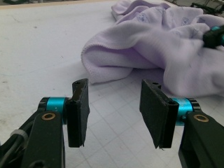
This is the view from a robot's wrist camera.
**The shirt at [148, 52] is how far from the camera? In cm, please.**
20.4

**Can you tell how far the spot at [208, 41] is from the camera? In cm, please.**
22.8

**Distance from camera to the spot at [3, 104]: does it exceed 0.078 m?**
Yes.

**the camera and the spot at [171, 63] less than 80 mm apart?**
No.

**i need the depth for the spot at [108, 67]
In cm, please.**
20.5

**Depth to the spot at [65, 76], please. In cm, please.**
19.6

